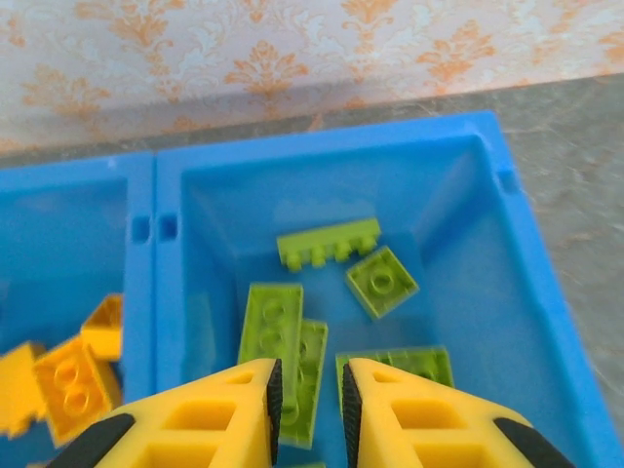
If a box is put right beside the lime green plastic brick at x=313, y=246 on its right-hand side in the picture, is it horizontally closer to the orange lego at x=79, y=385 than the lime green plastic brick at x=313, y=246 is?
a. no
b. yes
a.

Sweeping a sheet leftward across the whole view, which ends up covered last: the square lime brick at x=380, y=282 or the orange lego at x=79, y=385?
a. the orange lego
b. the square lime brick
a.

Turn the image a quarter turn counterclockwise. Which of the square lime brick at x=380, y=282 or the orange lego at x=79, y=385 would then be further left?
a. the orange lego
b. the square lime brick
b.

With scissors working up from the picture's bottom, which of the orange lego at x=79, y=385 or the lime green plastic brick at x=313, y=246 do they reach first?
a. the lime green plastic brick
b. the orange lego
b.

